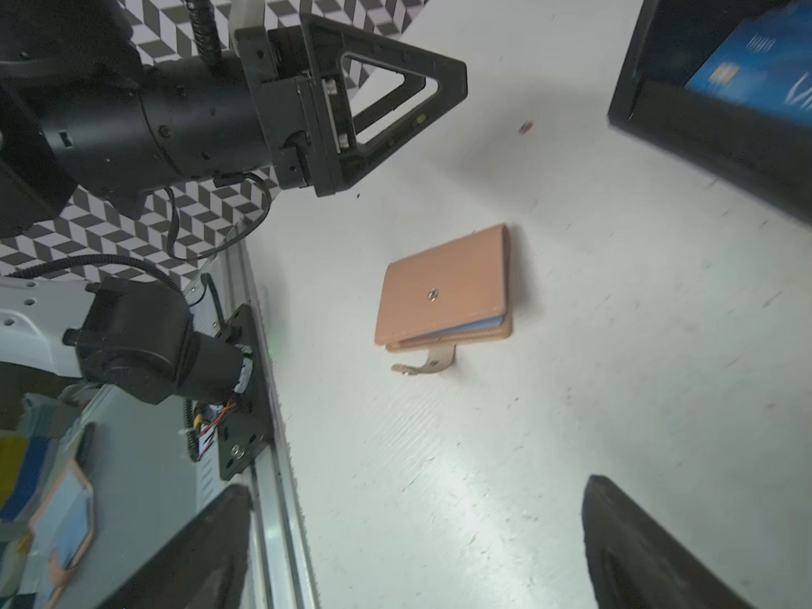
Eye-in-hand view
Prompt: Is the card holder at (x=445, y=302) positioned to the left or right of the gripper in this frame? Answer in a sentence.
Response: Relative to my fingers, the card holder at (x=445, y=302) is on my right.

Prompt: Distance of the card holder at (x=445, y=302) from the lens? Report lengths in centimetres. Answer in a sentence.
Response: The card holder at (x=445, y=302) sits 24.7 cm from the camera.

